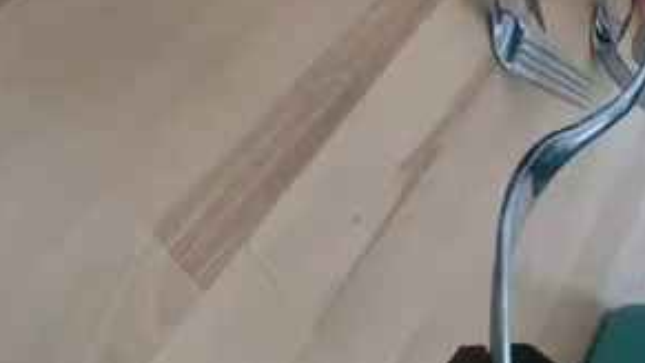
Prompt: For this image, determine the depth of the spot at (575, 319). [m] Number only.
Response: 0.404

Prompt: Could you tell me how far apart the spot at (43, 337) and the spot at (610, 49) really are in m? Number only.
Response: 0.357

Prompt: Along the viewing direction, how far away is the spot at (105, 319) in m? Number only.
Response: 0.193

